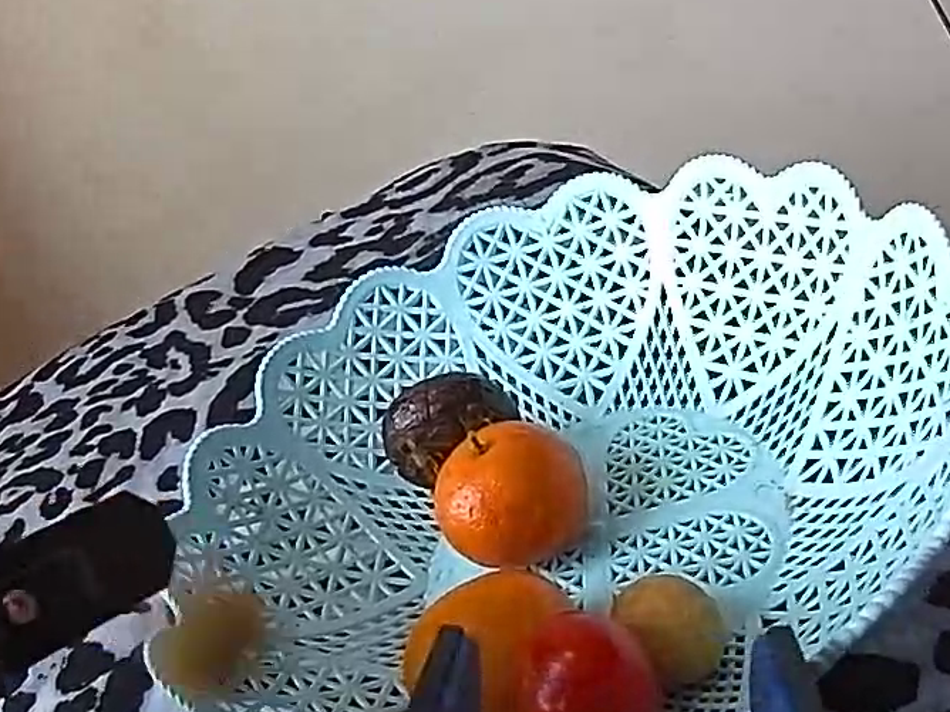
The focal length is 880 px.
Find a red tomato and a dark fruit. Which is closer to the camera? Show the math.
Red tomato: at (589, 680), depth: about 15.9 cm
Dark fruit: at (440, 410), depth: about 24.2 cm
Compare the depths: 15.9 < 24.2
Closer: red tomato
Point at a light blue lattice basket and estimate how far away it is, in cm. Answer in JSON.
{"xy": [762, 365], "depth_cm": 25.7}
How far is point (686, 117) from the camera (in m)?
1.03
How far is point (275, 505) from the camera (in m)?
0.25
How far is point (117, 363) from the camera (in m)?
0.48
